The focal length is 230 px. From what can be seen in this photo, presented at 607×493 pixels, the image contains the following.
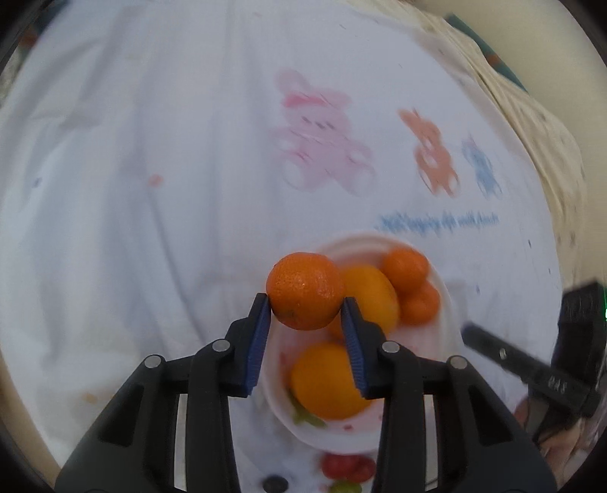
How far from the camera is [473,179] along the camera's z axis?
30.6 cm

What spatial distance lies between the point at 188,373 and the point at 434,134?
1.295 feet

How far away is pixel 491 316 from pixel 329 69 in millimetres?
418

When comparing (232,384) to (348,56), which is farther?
(348,56)

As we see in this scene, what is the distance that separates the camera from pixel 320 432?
0.138 m

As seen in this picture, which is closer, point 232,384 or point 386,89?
point 232,384

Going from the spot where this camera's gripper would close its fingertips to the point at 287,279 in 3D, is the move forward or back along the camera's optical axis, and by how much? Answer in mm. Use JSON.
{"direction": "back", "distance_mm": 19}

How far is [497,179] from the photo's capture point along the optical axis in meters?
0.346

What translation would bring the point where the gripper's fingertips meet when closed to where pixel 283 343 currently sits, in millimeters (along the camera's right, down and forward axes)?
(-15, 37, 27)

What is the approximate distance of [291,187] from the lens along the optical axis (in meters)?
0.198

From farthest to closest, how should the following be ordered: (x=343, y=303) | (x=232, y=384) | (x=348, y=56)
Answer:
(x=348, y=56)
(x=343, y=303)
(x=232, y=384)

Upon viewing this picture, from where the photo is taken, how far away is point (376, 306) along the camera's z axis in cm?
14.9

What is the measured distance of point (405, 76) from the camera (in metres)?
0.311

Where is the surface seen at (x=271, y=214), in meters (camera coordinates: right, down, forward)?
(-0.026, -0.023, 0.185)

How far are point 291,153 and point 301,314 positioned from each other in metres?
0.152

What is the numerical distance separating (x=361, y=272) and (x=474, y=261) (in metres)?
0.218

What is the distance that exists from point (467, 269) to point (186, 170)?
1.090 feet

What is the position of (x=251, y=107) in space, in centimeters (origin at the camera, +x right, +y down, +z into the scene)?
(-5.1, -13.0, 19.2)

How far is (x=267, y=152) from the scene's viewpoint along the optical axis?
19.4 cm

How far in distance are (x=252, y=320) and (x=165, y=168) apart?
0.138 meters

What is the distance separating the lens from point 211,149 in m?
0.170

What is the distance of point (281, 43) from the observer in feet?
0.739

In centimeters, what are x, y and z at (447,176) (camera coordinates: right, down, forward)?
(20.2, -9.5, 27.8)

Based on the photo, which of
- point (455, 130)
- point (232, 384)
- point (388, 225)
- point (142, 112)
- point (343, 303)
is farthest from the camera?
point (455, 130)

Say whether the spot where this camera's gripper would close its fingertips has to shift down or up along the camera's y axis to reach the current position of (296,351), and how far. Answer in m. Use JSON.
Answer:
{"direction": "down", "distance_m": 0.046}

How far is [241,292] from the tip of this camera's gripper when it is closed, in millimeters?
53

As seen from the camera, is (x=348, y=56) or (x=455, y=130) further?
(x=455, y=130)
